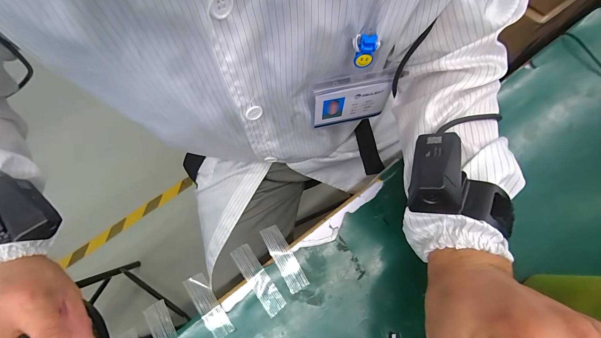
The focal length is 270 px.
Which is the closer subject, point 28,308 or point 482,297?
point 482,297

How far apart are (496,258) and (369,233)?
4.69 inches

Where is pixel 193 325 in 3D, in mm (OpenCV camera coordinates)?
(-104, 152, 262)

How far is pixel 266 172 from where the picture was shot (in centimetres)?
47.2

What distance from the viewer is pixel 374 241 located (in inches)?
11.23

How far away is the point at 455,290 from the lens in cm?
16.3

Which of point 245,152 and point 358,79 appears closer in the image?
point 358,79

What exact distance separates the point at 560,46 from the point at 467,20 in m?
0.260

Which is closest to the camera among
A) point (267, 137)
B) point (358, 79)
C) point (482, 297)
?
point (482, 297)

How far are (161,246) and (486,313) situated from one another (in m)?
1.117

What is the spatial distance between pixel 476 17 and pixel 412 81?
0.085 meters

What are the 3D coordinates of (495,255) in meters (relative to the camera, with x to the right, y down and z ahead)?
(0.138, 0.061, 0.189)

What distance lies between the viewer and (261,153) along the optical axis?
38.3 centimetres

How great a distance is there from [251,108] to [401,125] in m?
0.163

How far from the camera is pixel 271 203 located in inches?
19.49

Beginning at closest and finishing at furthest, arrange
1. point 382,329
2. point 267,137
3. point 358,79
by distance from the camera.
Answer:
point 382,329 < point 358,79 < point 267,137

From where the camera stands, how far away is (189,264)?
101.5cm

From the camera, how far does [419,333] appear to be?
0.253 m

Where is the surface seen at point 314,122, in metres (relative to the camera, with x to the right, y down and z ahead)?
(0.018, -0.060, 0.341)

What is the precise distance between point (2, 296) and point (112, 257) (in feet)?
2.887

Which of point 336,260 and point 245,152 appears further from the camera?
point 245,152

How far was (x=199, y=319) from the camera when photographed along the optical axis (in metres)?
0.262

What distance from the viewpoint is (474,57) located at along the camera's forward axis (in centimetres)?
25.1
